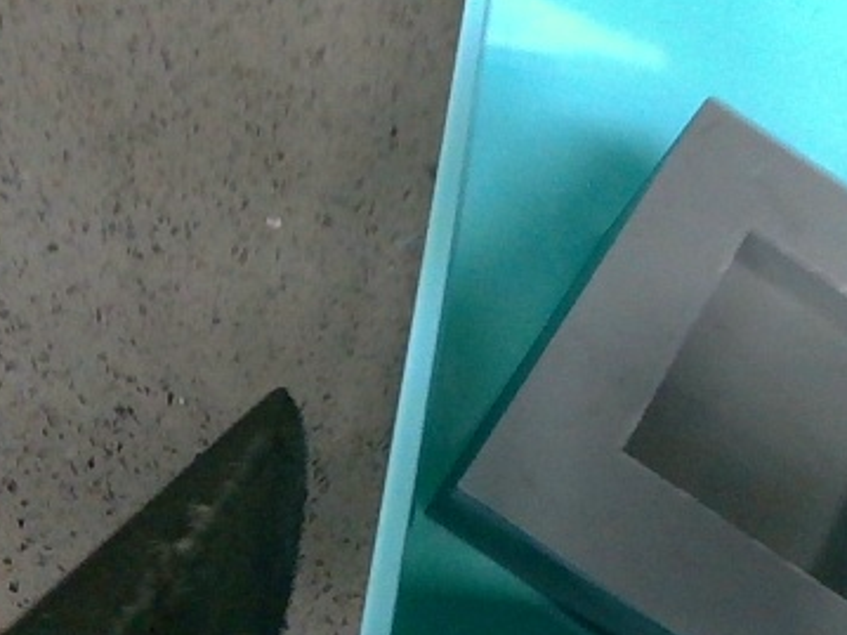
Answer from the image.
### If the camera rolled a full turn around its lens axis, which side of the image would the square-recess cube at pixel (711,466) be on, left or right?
right

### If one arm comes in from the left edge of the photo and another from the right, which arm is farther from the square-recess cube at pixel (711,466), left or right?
left

